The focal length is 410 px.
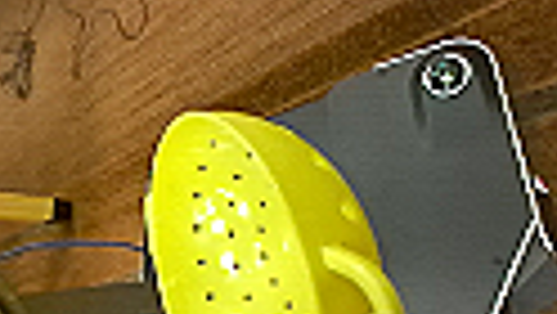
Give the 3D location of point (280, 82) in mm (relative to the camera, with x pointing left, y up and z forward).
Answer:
(-6, 182, 1004)

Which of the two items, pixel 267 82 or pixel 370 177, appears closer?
pixel 370 177

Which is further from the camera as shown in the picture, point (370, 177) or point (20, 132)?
point (20, 132)

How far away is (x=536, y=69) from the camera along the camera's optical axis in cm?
68.7

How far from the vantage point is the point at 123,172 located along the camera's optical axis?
1.307 m

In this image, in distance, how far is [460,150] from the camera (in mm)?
467

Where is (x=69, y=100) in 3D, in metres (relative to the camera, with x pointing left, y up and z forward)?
(0.793, 0.213, 1.577)

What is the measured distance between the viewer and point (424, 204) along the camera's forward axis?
47.4 centimetres

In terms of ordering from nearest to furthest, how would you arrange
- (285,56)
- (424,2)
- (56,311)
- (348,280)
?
(348,280) < (56,311) < (424,2) < (285,56)

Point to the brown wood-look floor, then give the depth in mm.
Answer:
[285, 38], 1020 mm

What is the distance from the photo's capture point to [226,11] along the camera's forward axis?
1.153 meters

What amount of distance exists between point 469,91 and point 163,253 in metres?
0.405

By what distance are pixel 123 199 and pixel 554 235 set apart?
116.2cm

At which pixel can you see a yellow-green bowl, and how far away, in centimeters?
(253,262), 20.8 centimeters

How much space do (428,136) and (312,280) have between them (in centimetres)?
41.1

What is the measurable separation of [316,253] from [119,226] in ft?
4.129

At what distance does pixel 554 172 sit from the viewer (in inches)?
25.43

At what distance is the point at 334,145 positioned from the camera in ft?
1.877

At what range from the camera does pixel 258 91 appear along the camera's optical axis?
3.417ft
